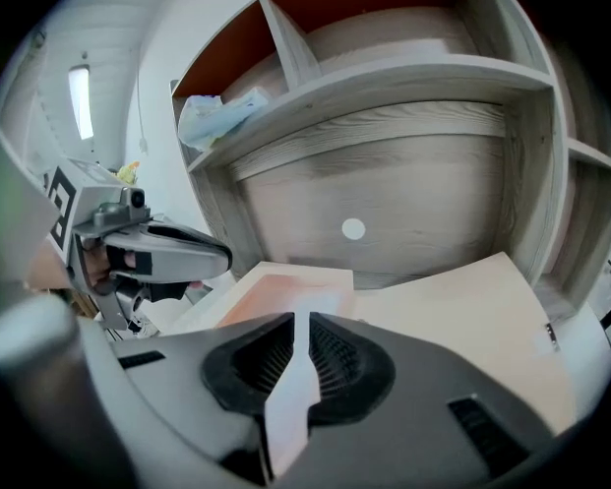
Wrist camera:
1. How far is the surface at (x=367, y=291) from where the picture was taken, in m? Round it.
0.29m
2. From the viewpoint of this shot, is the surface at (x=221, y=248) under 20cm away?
Yes
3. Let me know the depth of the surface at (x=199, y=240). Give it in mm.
127mm
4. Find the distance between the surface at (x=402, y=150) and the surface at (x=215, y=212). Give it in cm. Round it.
43cm
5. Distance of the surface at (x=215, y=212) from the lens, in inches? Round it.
14in
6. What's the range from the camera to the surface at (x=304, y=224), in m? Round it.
0.37m
